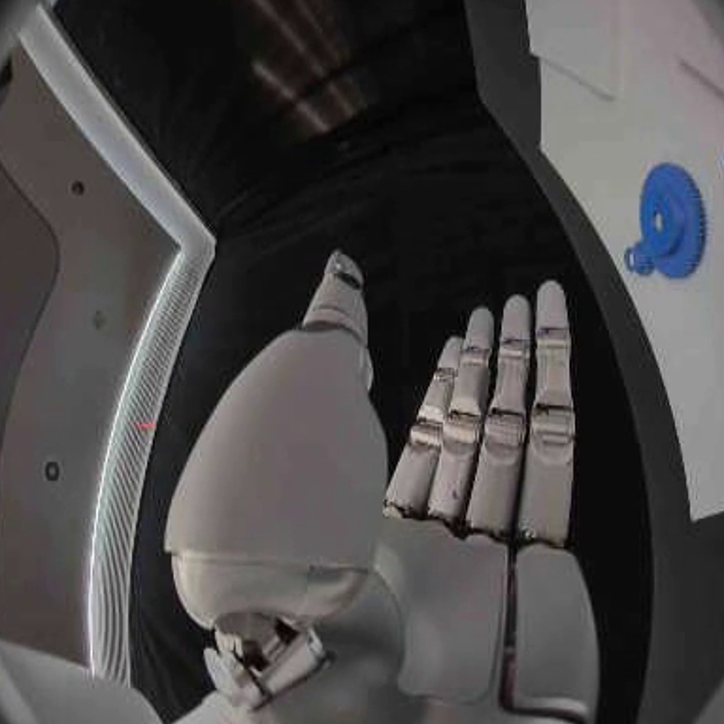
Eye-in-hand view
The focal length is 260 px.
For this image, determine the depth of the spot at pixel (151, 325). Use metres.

1.222 m

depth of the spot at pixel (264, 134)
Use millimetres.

1049 mm

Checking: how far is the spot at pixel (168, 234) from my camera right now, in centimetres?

131.0 cm

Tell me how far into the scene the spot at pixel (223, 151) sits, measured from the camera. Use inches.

43.4 in

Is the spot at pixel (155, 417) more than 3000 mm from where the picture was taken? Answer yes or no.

no

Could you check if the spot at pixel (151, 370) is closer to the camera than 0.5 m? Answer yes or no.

no

